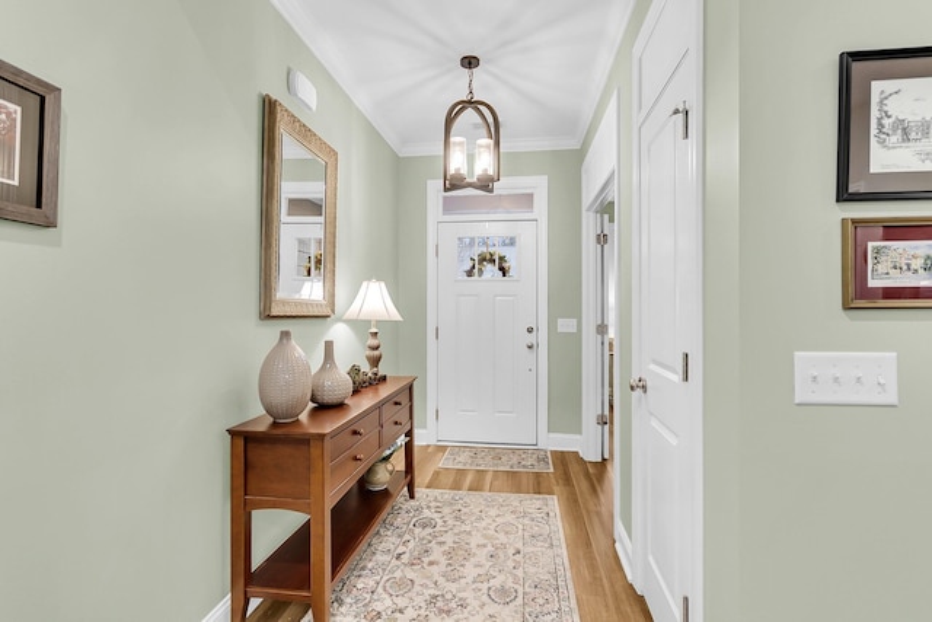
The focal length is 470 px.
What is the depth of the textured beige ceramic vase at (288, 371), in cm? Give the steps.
Edges: (285, 329), (285, 422)
True size ≈ 35.5 cm
Size in the image = 422 − 329 = 93 px
Distance from the camera = focal length × true size ÷ size in the image = 470 × 35.5 ÷ 93 = 179.4 cm
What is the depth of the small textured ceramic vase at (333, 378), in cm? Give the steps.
Edges: (332, 340), (329, 407)
True size ≈ 30.1 cm
Size in the image = √((332 − 329)² + (407 − 340)²) = 67 px
Distance from the camera = focal length × true size ÷ size in the image = 470 × 30.1 ÷ 67 = 211.1 cm
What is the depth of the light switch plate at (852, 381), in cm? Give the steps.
Edges: (794, 378), (897, 378)
True size ≈ 24.3 cm
Size in the image = 897 − 794 = 103 px
Distance from the camera = focal length × true size ÷ size in the image = 470 × 24.3 ÷ 103 = 110.9 cm
